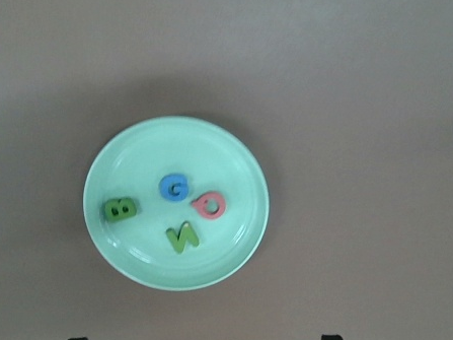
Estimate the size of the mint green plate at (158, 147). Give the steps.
True size ≈ 19.7 cm
Edges: (83, 203), (268, 203)
Size in pixels = 268 - 83 = 185 px
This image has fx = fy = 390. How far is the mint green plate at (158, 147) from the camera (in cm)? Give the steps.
Depth = focal length × true size / size in pixels = 390 × 19.7 / 185 = 41.5 cm
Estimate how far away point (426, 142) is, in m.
0.438
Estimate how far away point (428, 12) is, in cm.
39.3
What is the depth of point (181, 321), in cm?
50.1
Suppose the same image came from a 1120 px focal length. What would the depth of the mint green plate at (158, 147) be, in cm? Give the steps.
Depth = focal length × true size / size in pixels = 1120 × 19.7 / 185 = 119.3 cm
